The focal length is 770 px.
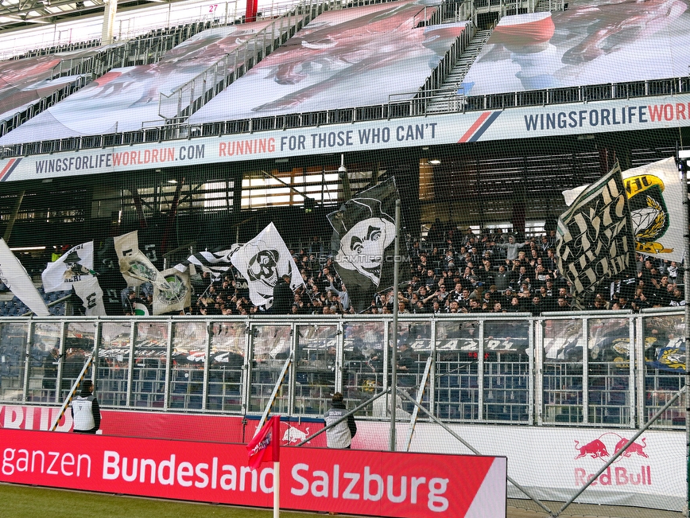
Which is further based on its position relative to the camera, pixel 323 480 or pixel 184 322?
pixel 184 322

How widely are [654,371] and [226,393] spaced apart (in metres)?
7.30

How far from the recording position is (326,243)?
58.0 feet

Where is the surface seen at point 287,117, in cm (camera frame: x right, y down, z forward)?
(-132, -325, 1767)

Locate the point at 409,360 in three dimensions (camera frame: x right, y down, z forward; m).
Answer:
(1.08, 1.70, 12.79)

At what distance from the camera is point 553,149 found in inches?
651

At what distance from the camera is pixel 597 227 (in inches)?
478

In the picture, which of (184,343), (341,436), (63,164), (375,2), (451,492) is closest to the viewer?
(451,492)

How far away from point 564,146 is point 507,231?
2.19 metres

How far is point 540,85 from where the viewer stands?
51.6 ft

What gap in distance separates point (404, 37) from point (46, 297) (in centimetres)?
1121

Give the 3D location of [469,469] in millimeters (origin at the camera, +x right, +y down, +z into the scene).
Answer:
(1417, 2390, 8730)

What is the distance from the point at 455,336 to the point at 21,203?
14542 millimetres

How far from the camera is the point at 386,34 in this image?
20.1 m

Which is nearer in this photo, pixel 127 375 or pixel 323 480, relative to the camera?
pixel 323 480

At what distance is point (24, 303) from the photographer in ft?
61.7

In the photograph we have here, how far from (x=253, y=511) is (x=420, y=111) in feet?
31.6

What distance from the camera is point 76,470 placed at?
10681 mm

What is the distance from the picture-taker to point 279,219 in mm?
19758

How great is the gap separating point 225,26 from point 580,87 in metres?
14.0

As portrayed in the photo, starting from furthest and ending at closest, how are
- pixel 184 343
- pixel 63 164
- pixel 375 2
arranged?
pixel 375 2 > pixel 63 164 > pixel 184 343

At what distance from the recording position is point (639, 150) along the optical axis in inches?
626

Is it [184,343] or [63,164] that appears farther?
[63,164]
